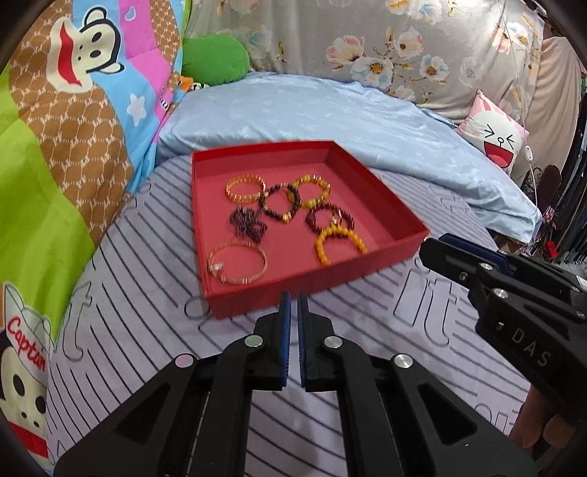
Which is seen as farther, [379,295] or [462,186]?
[462,186]

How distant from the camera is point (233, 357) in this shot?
69 mm

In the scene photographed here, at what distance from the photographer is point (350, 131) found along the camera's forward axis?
0.463 metres

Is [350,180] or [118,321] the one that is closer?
[118,321]

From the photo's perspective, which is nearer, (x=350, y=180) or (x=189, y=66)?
(x=350, y=180)

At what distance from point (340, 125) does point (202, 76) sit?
0.625 m

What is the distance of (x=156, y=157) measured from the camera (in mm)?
382

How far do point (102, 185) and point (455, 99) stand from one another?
57.95 inches

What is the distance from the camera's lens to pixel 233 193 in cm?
30.7

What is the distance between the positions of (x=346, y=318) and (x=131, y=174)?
37.6 cm

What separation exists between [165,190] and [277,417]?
0.326m

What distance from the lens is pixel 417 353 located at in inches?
6.97

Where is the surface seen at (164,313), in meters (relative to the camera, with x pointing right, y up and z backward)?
(-0.121, -0.070, -0.179)

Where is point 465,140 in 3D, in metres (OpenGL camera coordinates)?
(0.874, 0.497, -0.814)

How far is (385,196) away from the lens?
285mm

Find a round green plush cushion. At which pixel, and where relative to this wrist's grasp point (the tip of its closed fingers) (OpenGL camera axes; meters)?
(215, 59), offset (-0.320, 0.768, -0.536)

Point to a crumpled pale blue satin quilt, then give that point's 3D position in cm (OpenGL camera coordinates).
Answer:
[330, 114], at (10.0, 33.3, -53.4)

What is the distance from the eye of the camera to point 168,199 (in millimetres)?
286

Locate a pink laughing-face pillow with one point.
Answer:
[495, 138]

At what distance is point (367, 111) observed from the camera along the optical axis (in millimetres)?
640
